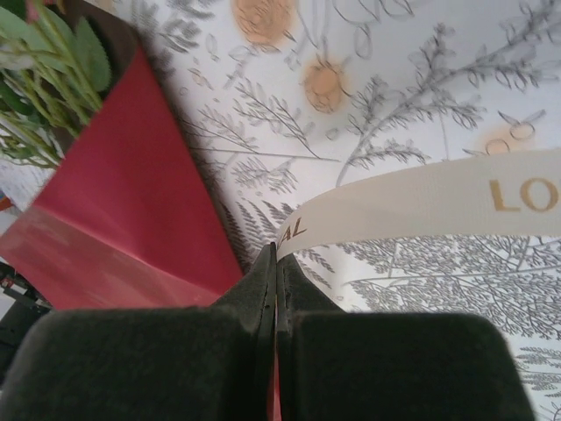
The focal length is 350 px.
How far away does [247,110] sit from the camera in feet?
0.564

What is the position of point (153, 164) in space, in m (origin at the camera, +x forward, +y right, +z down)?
(0.195, -0.073, -0.025)

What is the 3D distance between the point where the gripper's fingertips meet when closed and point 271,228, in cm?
7.4

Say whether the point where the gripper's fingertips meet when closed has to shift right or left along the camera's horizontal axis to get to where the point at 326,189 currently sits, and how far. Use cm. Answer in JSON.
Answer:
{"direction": "right", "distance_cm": 2.4}

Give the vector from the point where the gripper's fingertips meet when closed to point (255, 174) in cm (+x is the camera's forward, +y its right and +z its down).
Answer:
(5.0, -1.4, -3.9)

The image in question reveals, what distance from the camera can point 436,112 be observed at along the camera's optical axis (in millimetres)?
120

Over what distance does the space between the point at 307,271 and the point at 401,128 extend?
127 millimetres

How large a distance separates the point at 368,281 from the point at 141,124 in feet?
0.507

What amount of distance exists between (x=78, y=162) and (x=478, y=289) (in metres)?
0.208

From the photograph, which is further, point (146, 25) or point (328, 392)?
point (146, 25)

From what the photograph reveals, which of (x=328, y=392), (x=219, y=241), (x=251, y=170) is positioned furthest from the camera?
(x=219, y=241)

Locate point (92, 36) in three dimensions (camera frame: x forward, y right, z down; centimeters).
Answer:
(20.0, -11.1, -10.1)

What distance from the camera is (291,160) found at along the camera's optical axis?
176 mm

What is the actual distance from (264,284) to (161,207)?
131mm

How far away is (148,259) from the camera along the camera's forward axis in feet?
0.711

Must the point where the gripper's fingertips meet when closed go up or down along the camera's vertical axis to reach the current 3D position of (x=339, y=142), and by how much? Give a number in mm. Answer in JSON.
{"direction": "up", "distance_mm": 48}

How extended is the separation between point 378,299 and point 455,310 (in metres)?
0.044

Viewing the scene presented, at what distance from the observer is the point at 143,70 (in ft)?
0.600

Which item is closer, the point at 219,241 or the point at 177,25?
the point at 177,25

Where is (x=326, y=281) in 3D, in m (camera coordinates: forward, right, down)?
(0.225, 0.029, 0.047)

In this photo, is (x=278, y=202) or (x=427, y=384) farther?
(x=278, y=202)

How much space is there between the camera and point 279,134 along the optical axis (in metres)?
0.170

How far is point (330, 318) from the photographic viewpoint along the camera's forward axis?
34mm

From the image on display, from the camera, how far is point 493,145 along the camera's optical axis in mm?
116

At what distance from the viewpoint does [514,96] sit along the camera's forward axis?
0.342 feet

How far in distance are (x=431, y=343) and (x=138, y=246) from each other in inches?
8.15

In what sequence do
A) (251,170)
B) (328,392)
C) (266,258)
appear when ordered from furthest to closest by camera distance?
(251,170), (266,258), (328,392)
